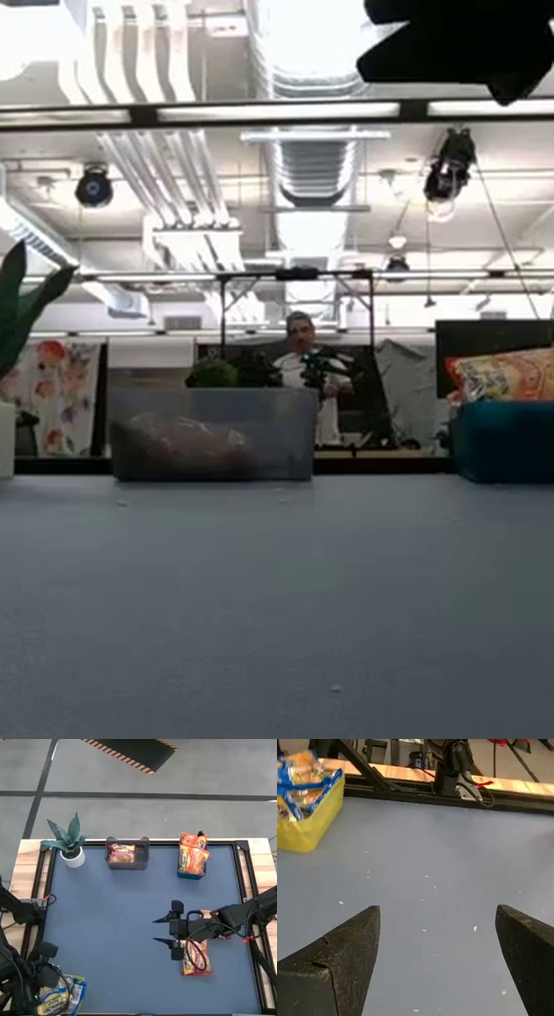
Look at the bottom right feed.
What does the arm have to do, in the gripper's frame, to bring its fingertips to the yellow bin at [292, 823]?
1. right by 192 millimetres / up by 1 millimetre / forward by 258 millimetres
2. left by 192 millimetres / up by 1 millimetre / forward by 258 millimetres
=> 2
